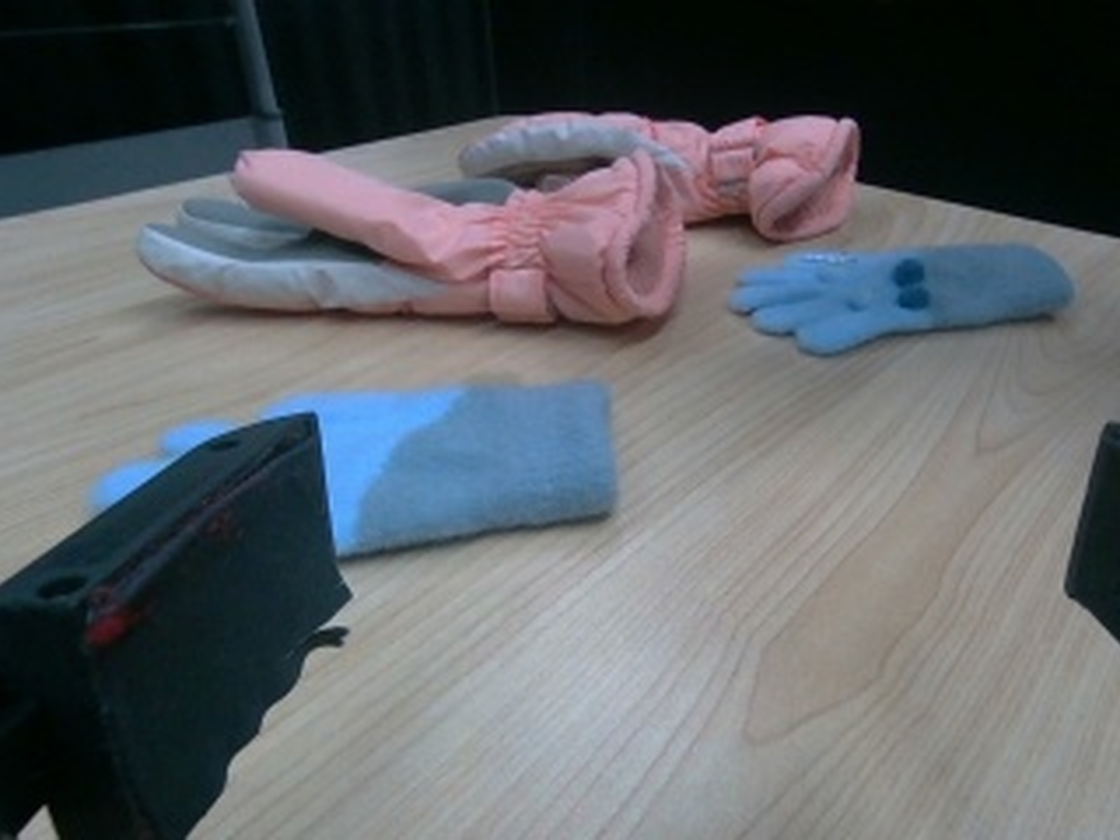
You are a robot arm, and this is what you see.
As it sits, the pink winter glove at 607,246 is 5.4 cm tall.
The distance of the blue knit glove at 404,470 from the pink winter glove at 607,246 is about 10.5 cm.
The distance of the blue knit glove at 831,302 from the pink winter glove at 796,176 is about 8.7 cm.
